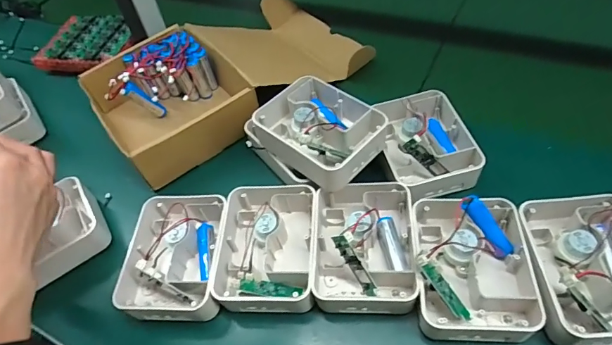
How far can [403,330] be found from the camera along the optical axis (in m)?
0.390

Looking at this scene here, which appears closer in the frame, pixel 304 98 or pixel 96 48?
pixel 304 98

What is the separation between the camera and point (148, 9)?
629 mm

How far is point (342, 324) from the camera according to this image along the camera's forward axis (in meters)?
0.400

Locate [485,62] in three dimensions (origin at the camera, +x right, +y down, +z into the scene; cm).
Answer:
(27.4, -16.8, 62.2)

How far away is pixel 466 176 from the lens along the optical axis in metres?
0.443

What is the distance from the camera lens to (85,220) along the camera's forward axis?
458 mm

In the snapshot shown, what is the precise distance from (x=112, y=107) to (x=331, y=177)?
1.301 feet

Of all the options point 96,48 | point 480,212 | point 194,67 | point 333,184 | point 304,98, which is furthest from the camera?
point 96,48

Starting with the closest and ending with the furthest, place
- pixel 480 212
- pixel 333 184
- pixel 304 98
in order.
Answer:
pixel 480 212 < pixel 333 184 < pixel 304 98

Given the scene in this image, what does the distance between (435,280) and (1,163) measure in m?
0.367

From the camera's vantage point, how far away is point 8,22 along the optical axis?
2.730ft

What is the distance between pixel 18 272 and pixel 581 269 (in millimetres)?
473

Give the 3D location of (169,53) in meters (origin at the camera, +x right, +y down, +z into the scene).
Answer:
(-0.194, -0.169, 0.580)

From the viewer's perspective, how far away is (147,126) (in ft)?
1.966

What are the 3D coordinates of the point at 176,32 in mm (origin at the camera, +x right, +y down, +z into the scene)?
(-193, -208, 609)

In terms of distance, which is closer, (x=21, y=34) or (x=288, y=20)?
(x=288, y=20)

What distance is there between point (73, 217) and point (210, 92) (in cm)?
25.9

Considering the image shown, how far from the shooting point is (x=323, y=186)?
43.1 centimetres

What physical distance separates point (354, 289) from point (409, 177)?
15.1 cm

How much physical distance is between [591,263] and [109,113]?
0.637 m

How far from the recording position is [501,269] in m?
0.398

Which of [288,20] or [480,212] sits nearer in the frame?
[480,212]
